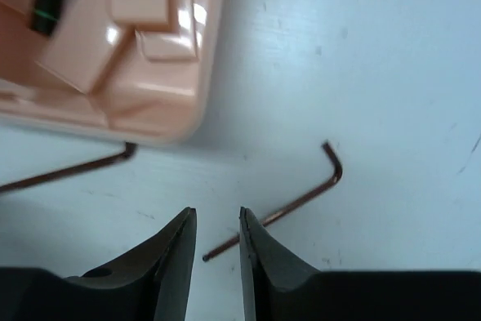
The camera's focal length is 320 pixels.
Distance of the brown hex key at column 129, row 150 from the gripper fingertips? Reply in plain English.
Right now, the brown hex key at column 129, row 150 is 14.7 cm from the gripper tips.
